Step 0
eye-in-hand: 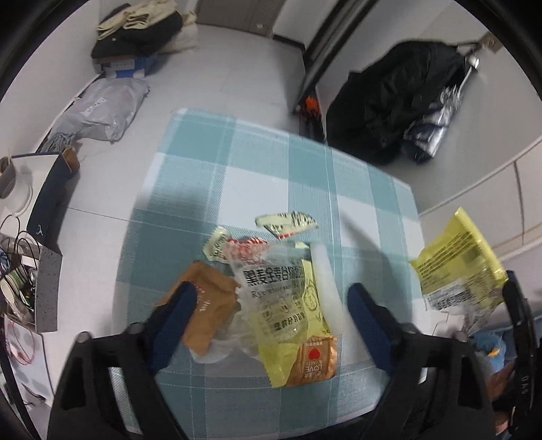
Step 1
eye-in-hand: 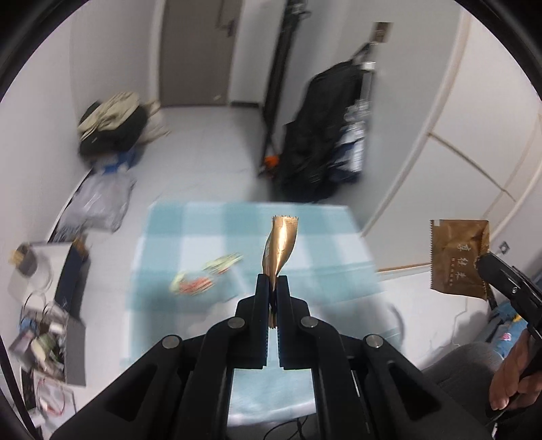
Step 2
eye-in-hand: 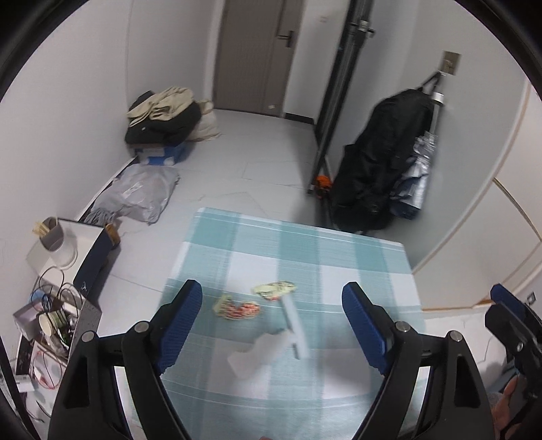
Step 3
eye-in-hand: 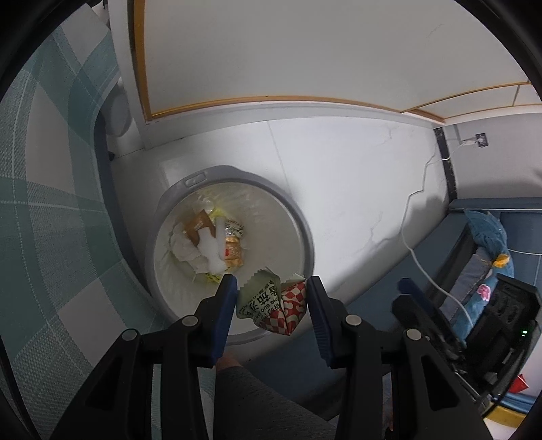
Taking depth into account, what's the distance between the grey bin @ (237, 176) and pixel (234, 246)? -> Approximately 21.7 centimeters
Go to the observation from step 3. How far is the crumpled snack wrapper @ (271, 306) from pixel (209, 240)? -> Approximately 32.5 centimeters
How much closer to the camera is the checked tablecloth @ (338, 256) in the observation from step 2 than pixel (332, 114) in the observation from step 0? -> 17.8 centimeters
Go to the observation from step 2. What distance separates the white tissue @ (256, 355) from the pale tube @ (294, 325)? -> Approximately 6.5 centimeters
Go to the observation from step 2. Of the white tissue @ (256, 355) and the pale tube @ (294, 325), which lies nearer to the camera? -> The white tissue
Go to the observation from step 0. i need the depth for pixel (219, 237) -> Approximately 18.1 centimeters
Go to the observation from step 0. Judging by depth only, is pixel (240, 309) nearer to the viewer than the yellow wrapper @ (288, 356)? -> Nope
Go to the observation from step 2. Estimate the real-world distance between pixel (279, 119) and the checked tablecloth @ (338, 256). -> Approximately 215.6 centimeters
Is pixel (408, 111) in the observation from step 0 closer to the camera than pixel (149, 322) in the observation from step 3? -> Nope
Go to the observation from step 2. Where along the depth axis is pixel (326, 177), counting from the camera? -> Approximately 117.5 centimeters
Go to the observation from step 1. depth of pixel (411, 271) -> Approximately 87.6 centimeters
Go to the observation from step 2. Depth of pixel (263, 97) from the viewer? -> Approximately 200.7 centimeters
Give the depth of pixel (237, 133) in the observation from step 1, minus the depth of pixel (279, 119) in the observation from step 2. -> -50.9 centimeters
